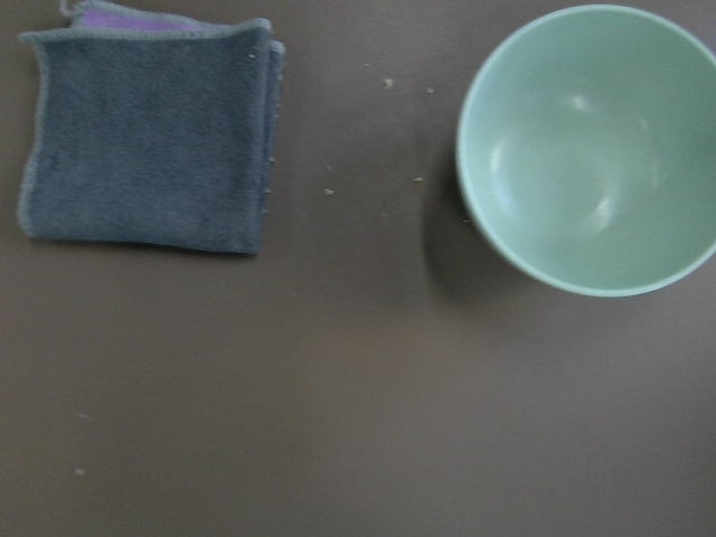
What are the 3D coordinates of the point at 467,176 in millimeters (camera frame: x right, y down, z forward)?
(48, -41, 232)

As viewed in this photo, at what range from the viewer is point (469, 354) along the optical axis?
280 mm

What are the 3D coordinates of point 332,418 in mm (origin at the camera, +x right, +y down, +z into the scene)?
(-14, 81, 275)

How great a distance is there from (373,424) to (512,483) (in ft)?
0.265

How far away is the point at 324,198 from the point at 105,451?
17.7 cm

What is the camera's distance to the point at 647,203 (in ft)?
0.893

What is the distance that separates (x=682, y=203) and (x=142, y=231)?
0.904 feet

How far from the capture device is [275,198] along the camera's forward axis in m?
0.284

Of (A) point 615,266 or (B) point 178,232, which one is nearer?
(A) point 615,266

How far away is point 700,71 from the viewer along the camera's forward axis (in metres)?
0.243

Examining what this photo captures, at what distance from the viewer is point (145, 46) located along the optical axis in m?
0.284

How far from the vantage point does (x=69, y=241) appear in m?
0.279

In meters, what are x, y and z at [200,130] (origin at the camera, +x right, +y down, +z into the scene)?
(-0.086, -0.074, 0.282)

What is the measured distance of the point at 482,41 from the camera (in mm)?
294

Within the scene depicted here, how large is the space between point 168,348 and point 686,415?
0.925ft

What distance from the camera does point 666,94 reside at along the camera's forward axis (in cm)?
25.9

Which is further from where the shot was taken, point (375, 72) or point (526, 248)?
point (375, 72)

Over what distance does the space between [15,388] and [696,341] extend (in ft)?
1.207

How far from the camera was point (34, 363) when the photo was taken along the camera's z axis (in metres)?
0.274

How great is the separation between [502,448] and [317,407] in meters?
0.101
